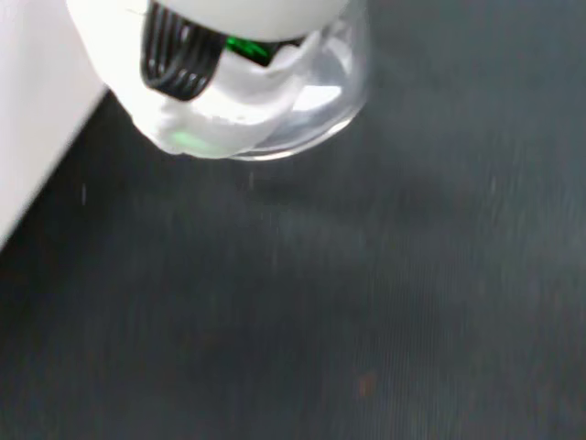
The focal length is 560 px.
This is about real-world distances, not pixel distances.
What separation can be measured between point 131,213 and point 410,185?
3.12 inches

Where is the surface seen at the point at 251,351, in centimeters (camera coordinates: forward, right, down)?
(13.0, -1.0, 3.0)

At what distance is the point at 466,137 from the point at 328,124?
43 millimetres

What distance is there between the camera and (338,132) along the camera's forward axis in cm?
17.5

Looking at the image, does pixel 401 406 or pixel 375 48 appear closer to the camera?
pixel 401 406

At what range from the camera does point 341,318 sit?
5.33 inches

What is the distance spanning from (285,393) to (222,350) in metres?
0.02

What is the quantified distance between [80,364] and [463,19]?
17.5 cm

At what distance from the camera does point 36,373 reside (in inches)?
5.03

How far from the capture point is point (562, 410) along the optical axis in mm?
122

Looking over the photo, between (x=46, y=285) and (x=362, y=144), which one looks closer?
(x=46, y=285)

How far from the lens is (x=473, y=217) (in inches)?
6.07

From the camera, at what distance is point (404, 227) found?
5.99 inches

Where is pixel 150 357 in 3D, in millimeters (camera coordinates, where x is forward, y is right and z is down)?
(129, -33, 31)

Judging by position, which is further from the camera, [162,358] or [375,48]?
[375,48]

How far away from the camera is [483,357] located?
0.13m

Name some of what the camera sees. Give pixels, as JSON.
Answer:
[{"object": "beaker", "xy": [325, 102]}]

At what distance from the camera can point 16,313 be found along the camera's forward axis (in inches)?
5.39
